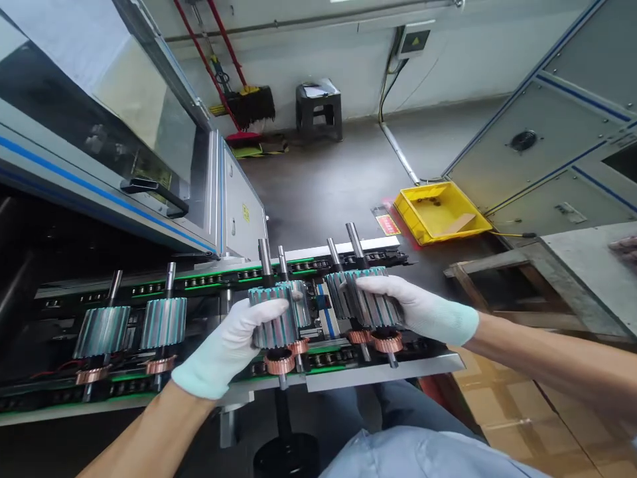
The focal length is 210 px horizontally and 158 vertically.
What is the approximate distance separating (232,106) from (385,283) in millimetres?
1987

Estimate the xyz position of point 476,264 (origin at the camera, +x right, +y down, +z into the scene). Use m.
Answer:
(0.739, 0.159, 1.026)

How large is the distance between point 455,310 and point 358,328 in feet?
0.418

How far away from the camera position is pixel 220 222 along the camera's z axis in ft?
1.899

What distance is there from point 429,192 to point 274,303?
5.081 ft

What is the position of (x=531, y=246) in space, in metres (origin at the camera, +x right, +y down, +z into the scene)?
(0.741, 0.037, 0.777)

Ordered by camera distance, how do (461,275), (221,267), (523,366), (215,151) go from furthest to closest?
1. (461,275)
2. (215,151)
3. (221,267)
4. (523,366)

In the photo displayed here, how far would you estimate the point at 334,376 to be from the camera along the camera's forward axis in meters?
0.308

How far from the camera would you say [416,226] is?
1.356 metres

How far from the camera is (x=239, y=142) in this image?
173.3cm

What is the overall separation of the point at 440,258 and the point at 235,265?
4.290 ft

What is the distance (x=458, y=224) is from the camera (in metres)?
1.337

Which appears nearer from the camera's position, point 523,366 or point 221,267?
point 523,366

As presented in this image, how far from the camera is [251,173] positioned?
187.7cm

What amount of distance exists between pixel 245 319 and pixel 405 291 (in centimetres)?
17.4

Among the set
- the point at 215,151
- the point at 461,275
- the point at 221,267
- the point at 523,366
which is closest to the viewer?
the point at 523,366

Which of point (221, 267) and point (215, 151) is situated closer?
point (221, 267)

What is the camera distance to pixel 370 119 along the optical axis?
1.904m

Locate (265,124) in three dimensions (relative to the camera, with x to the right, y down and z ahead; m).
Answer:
(-0.469, -1.340, 1.803)

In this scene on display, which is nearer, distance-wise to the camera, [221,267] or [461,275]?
[221,267]

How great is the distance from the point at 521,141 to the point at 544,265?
722 millimetres

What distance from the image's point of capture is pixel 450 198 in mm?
1386

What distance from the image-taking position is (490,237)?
1.492 metres
